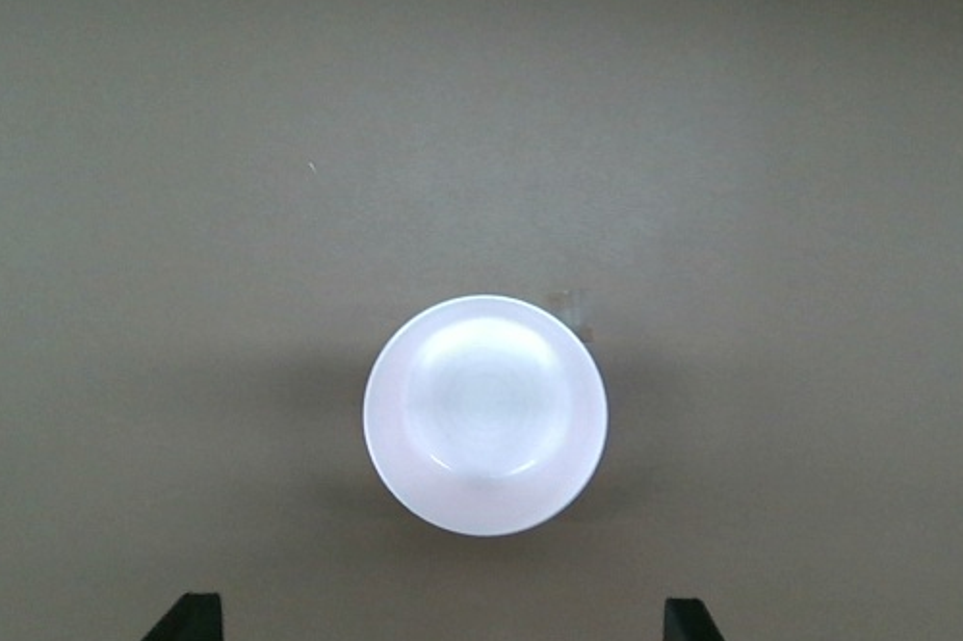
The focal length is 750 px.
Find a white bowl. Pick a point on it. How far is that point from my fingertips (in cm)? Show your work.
Where the fingertips would meet: at (446, 612), depth: about 16.4 cm
White bowl: at (484, 403), depth: about 41.3 cm
Ahead = object depth - fingertip depth = 41.3 - 16.4 = 24.9 cm
Right of the fingertips: about 0.5 cm
Down from the fingertips: about -2.2 cm
Total distance = sqrt(ahead^2 + right^2 + down^2) = sqrt(24.9^2 + 0.5^2 + (-2.2)^2) = 25.0 cm
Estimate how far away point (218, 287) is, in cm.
40.7
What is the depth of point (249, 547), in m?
0.42
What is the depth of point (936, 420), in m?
0.42
